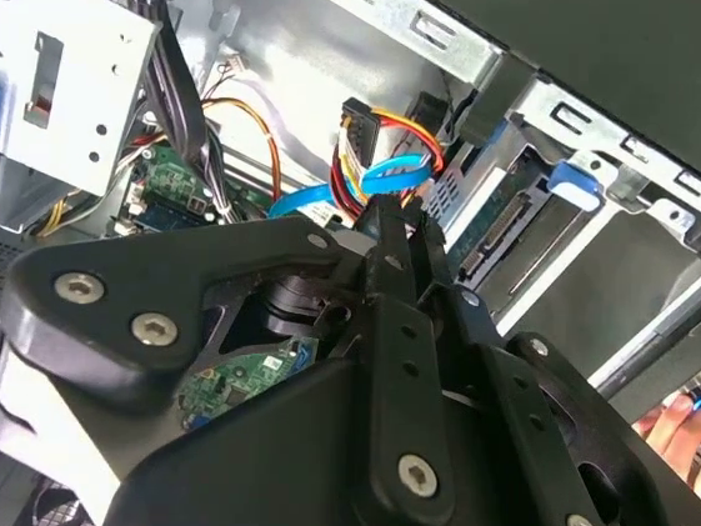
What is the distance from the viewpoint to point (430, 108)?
26.9cm

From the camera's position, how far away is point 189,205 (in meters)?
0.323

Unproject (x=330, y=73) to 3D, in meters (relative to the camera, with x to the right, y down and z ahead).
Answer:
(-0.012, -0.114, 0.296)

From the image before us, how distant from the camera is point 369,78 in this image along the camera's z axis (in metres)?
0.297

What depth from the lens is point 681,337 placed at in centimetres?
17.3

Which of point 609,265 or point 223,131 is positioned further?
point 223,131

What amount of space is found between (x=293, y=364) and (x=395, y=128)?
205 millimetres

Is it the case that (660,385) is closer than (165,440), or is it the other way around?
(165,440)

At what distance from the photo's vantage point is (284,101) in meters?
0.306

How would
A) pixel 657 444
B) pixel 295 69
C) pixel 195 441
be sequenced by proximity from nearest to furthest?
pixel 195 441
pixel 295 69
pixel 657 444

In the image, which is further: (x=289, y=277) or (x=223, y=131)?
(x=223, y=131)

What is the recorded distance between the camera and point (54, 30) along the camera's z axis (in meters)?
0.140

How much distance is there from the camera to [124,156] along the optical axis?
0.306m

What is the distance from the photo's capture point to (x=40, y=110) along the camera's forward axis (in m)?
0.154

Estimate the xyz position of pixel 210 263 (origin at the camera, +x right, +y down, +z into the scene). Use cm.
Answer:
(-2.5, 0.0, 8.8)

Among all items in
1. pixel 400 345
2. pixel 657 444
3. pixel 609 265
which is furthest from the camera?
pixel 657 444

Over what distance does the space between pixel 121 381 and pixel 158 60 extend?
14.3 centimetres

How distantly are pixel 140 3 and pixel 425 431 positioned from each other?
0.521 feet

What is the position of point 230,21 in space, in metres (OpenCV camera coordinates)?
(-0.056, -0.112, 0.230)

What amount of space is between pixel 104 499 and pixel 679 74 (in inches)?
6.09

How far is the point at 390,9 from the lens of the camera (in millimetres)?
126

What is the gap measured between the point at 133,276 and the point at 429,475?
0.052m

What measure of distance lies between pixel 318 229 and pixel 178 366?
0.188 ft
